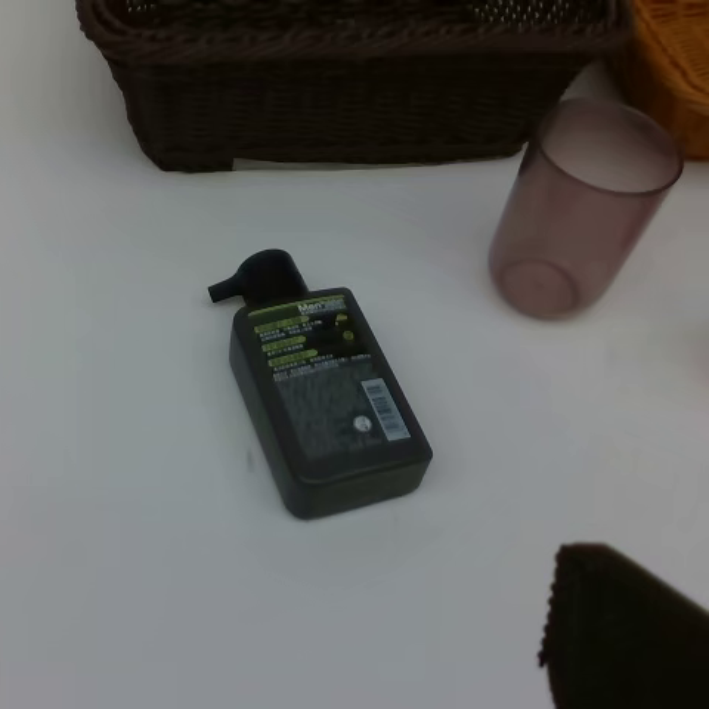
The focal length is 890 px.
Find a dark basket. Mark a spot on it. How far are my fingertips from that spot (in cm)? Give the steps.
Where the fingertips would meet: at (267, 576), depth: about 12.4 cm
Dark basket: at (355, 105), depth: about 49.6 cm
Ahead = object depth - fingertip depth = 49.6 - 12.4 = 37.2 cm
Right of the fingertips: about 5.8 cm
Down from the fingertips: about -16.9 cm
Straight-line distance = sqrt(ahead^2 + right^2 + down^2) = sqrt(37.2^2 + 5.8^2 + (-16.9)^2) = 41.3 cm
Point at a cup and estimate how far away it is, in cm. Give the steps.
Location: (581, 206)
Edge pixels: (511, 306), (636, 110)
Apparent size = sqrt((636 - 511)^2 + (306 - 110)^2) = 232 px
True size: about 11.2 cm
Distance = focal length * true size / apparent size = 890 * 11.2 / 232 = 43.0 cm
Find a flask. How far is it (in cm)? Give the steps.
Location: (325, 398)
Edge pixels: (246, 408), (383, 353)
Apparent size = sqrt((383 - 246)^2 + (408 - 353)^2) = 148 px
True size: about 6.8 cm
Distance = focal length * true size / apparent size = 890 * 6.8 / 148 = 40.9 cm
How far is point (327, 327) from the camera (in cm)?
42.0
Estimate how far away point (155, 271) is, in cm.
48.8
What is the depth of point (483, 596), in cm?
38.3
